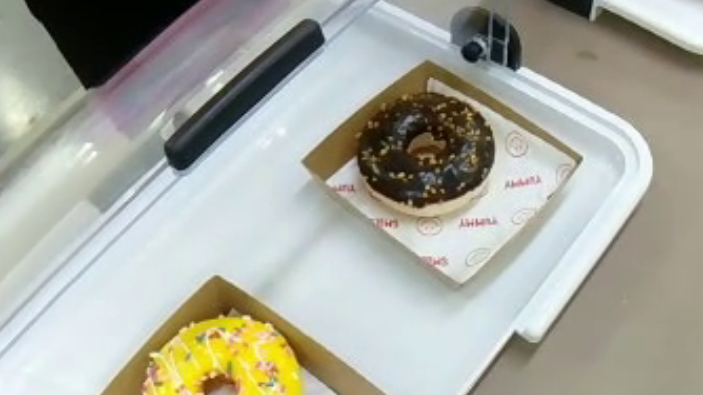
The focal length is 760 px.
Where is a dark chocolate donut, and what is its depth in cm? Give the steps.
Location: (430, 175)
Edge pixels: (358, 151), (493, 151)
Size in the image = 493 - 358 = 135 px
Physical size ≈ 9.0 cm
Distance from the camera = focal length · physical size / size in the image = 760 · 9.0 / 135 = 50.7 cm
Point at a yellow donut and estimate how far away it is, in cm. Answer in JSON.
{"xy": [243, 351], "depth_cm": 43.4}
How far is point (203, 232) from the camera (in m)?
0.52
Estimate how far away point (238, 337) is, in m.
0.44
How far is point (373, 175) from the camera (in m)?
0.50
